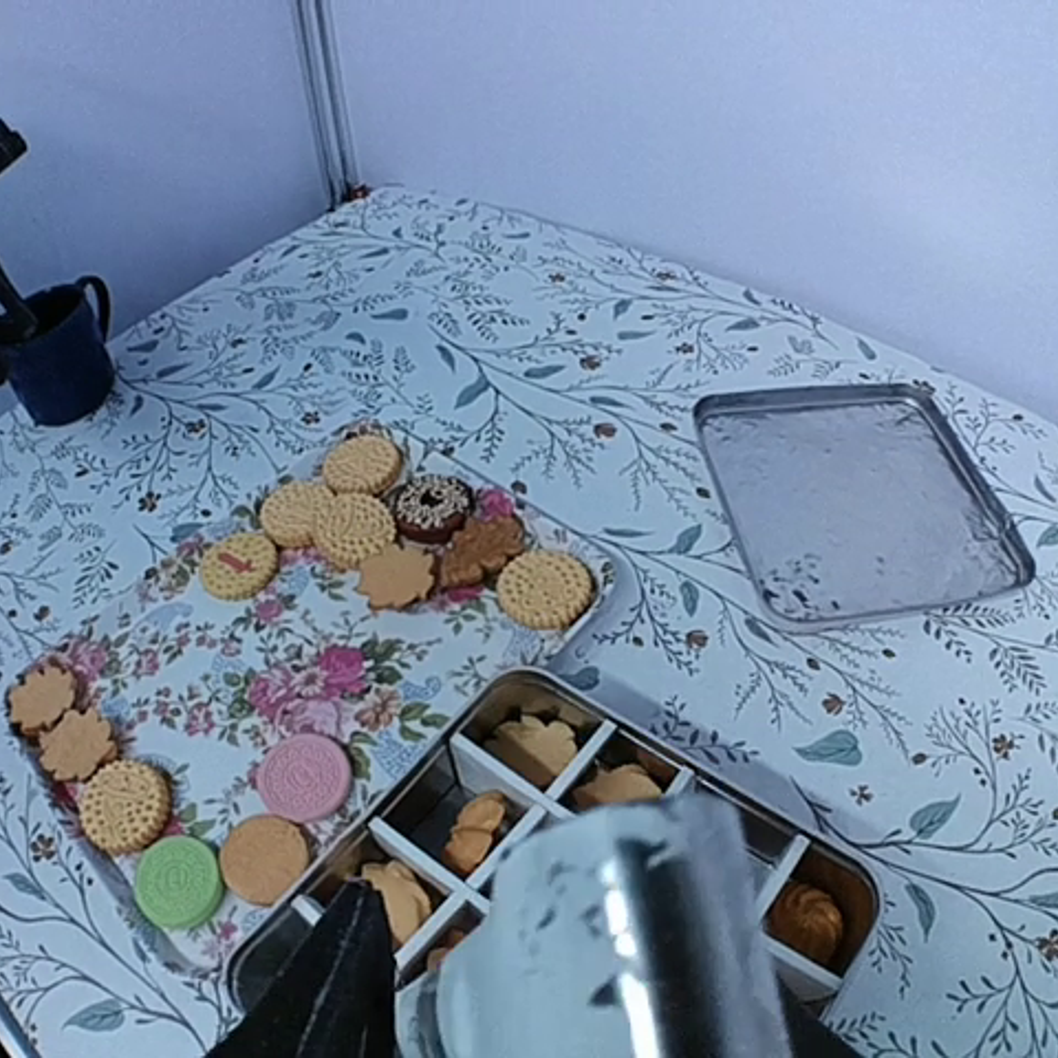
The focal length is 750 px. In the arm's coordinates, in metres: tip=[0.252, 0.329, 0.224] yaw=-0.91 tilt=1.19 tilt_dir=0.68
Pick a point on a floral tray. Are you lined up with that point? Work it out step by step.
Floral tray: at (201, 682)
Going straight down, the gripper lands at: (554, 1028)
Error right in the picture ≈ -0.175 m
Error up in the picture ≈ 0.165 m
Picture right, in the arm's axes = (cos(yaw), sin(yaw)) = (cos(-0.91), sin(-0.91)) = (0.614, -0.790)
Picture up, in the arm's axes = (-sin(yaw), cos(yaw)) = (0.790, 0.614)
Move = error right × picture right + error up × picture up = -0.175 × (0.614, -0.790) + 0.165 × (0.790, 0.614) = (0.023, 0.240) m
New position = tip + move = (0.252, 0.329) + (0.023, 0.240) = (0.275, 0.569) m
Distance to move = √(0.023² + 0.240²) = 0.241 m
Lined up (within 0.02 m)? 0.241 ≥ 0.02, so no
